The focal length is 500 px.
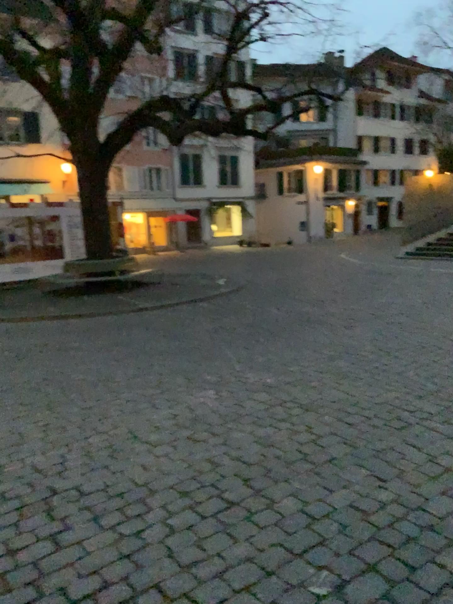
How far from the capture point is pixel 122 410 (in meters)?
3.94

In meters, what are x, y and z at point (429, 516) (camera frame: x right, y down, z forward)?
(0.94, 1.02, 2.32)

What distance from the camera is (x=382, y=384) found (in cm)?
420

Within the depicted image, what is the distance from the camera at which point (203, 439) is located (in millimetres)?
3299

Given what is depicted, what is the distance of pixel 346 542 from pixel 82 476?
4.99ft

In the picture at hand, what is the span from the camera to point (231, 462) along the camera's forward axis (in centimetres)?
294

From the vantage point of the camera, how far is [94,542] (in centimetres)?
226

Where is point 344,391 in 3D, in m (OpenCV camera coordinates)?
(0.96, 0.78, 4.08)

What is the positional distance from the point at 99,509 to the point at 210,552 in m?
0.68

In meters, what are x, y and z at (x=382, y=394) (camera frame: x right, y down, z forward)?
(1.23, 0.78, 3.97)

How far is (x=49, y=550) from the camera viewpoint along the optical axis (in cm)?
224

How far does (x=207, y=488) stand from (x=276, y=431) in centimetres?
83

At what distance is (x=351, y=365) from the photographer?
480cm

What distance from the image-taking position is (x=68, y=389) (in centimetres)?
459

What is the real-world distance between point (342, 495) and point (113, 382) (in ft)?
9.07

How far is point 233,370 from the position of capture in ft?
16.2

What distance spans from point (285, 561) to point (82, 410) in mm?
2378
